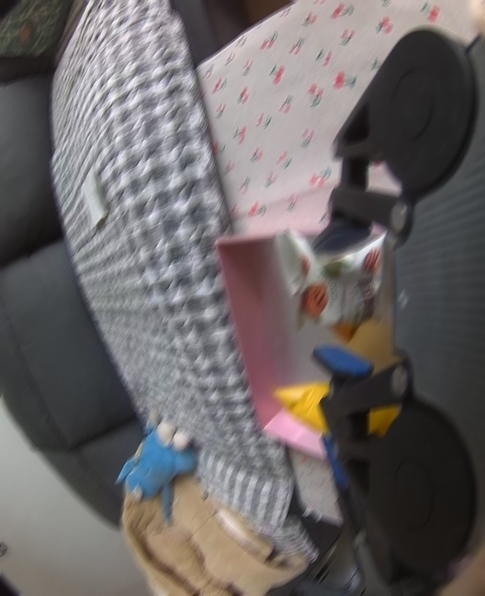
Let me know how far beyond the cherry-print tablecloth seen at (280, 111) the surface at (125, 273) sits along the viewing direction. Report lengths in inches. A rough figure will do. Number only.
6
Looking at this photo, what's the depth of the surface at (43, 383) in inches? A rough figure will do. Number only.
23
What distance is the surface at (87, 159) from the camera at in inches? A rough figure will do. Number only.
13
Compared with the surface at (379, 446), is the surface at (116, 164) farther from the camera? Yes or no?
Yes
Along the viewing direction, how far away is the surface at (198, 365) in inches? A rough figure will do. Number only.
14
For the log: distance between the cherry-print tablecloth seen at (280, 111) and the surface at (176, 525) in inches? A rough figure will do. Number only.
40
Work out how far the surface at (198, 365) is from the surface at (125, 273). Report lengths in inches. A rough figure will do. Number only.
7
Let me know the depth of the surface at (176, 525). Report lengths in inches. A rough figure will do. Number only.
25
